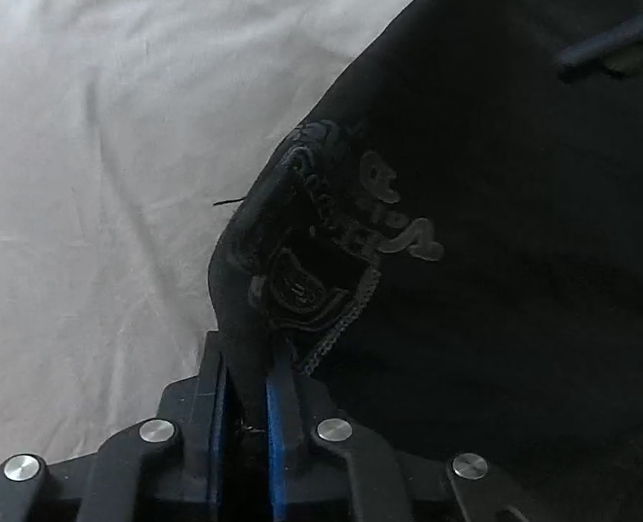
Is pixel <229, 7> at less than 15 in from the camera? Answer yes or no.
yes

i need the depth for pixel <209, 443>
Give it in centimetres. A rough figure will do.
Roughly 8 cm from the viewpoint.

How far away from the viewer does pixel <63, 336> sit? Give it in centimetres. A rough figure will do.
Somewhere near 13 cm.

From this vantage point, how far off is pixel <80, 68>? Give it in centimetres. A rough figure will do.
Around 14 cm.

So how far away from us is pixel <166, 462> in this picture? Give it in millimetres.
It's 70 mm away.

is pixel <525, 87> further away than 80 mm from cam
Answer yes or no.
yes

